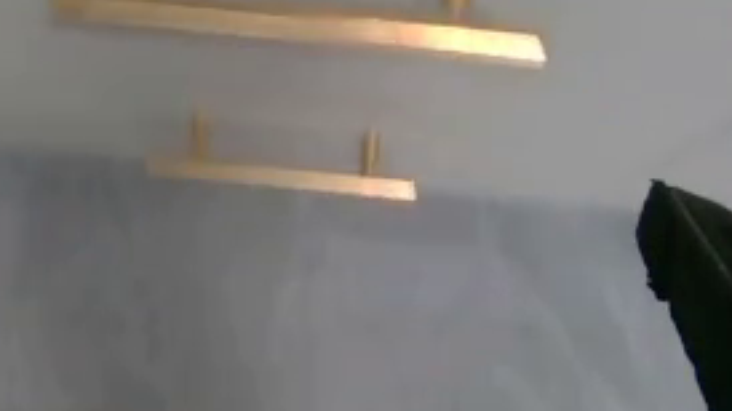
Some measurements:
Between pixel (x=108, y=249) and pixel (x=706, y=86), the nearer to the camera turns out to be pixel (x=706, y=86).
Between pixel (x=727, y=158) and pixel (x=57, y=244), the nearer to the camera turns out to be pixel (x=727, y=158).
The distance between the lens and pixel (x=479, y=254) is 67.3 centimetres.
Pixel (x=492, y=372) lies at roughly 65.8 centimetres from the camera.
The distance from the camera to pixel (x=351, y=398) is 64.7 centimetres.
